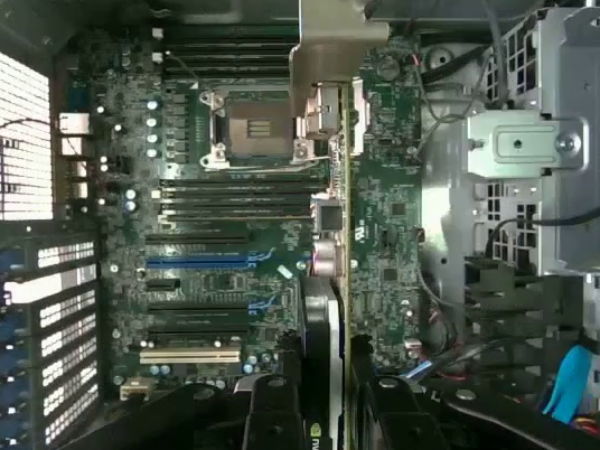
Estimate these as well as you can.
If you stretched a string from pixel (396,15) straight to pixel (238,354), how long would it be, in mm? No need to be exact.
320 millimetres
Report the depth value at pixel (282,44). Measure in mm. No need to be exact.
383 millimetres
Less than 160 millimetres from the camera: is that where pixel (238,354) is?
no
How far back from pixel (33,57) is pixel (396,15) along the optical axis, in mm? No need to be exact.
52 millimetres
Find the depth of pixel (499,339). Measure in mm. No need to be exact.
323 millimetres
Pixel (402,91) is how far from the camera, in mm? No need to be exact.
389 millimetres
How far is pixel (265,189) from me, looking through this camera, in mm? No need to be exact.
387 millimetres
